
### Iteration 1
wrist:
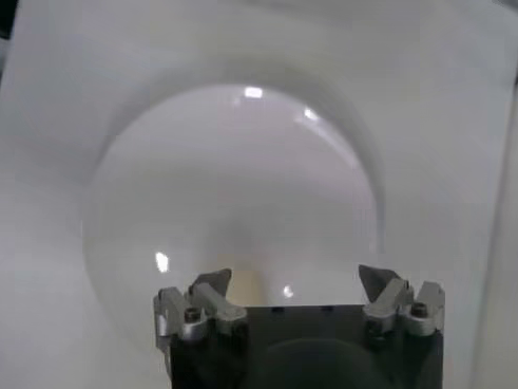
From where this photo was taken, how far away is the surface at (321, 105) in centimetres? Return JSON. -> {"value_cm": 41.6}
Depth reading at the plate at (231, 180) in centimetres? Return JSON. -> {"value_cm": 39.8}

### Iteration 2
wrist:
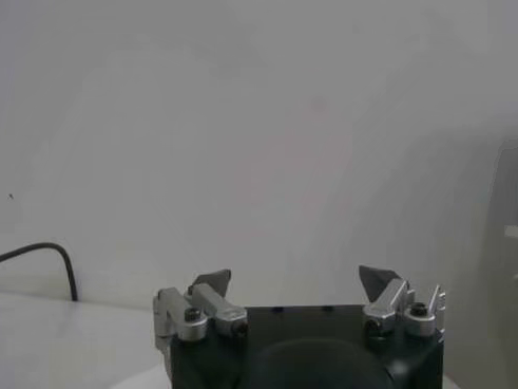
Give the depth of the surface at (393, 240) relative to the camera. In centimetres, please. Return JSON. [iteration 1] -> {"value_cm": 42.0}
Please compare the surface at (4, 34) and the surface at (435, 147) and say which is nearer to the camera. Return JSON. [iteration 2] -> {"value": "surface at (4, 34)"}
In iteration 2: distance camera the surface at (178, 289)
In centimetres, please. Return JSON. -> {"value_cm": 53.2}
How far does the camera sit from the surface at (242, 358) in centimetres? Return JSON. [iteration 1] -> {"value_cm": 13.4}
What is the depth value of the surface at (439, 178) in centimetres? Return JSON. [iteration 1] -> {"value_cm": 42.7}
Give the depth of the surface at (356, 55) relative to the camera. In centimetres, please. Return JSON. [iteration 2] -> {"value_cm": 55.5}
